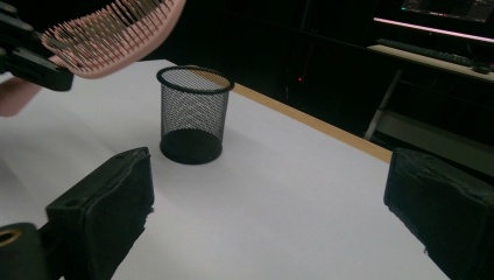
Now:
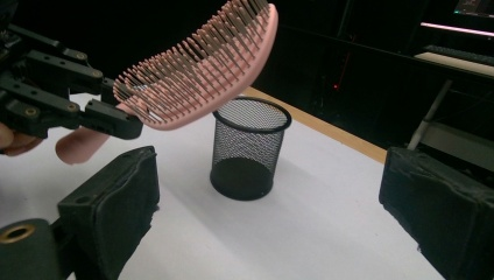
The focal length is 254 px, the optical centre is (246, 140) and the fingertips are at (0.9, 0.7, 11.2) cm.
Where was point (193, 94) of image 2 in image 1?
[119, 47]
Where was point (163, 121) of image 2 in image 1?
[90, 70]
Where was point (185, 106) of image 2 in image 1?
[111, 57]
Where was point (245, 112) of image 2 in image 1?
[190, 78]
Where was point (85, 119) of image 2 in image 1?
[12, 65]
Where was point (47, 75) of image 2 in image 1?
out of view
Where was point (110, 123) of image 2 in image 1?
[38, 71]
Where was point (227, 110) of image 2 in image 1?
[173, 76]
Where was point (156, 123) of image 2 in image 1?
[84, 71]
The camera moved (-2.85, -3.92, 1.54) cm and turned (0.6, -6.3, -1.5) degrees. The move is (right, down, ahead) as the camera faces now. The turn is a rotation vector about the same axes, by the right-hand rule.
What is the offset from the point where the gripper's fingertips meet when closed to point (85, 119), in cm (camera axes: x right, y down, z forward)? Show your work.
In image 1: (12, 65)
Lens distortion: small
Corrected for the turn = (12, 65) rotated by (-0.6, 6.3, 1.5) degrees = (61, 69)
Shift in y = 69 - 119 = -50 px
Pixels from centre = 69 - 140 = -71 px
Depth = (focal length * move down - pixels from centre * move ahead) / shift = (254 * (-3.92) - (-71) * 1.54) / (-50) = (-995.68 - (-109.34)) / (-50) = -886.34 / (-50) = 17.7 cm
Right of the camera = (x - centre x) * depth / focal length = (85 - 246) * 17.7 / 254 = -11.2 cm
Down from the camera = (y - centre y) * depth / focal length = (119 - 140) * 17.7 / 254 = -1.5 cm
Offset = (right, down, depth) - fingertips = (-11.2, -1.5, 17.7) - (0.9, 0.7, 11.2) = (-12.1, -2.2, 6.5) cm
Between the fingers? no
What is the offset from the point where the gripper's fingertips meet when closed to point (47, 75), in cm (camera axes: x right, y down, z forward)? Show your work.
In image 1: out of view, so can't triangulate
Estimated depth ≈ 19.4 cm
Right of the camera ≈ -15.4 cm
Down from the camera ≈ -5.0 cm
Offset = (right, down, depth) - fingertips = (-15.4, -5.0, 19.4) - (0.9, 0.7, 11.2) = (-16.3, -5.7, 8.2) cm
Between the fingers? no
